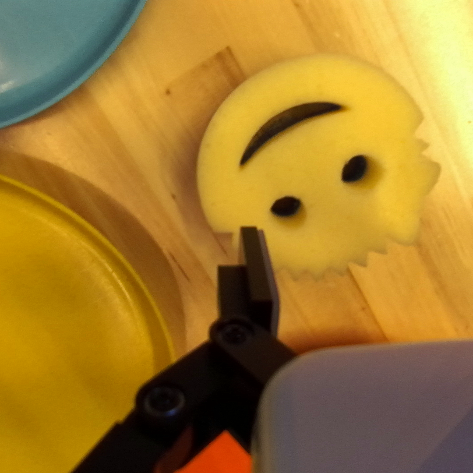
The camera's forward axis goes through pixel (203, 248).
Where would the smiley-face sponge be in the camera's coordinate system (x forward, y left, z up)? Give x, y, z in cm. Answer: (20.3, -5.5, 3.9)
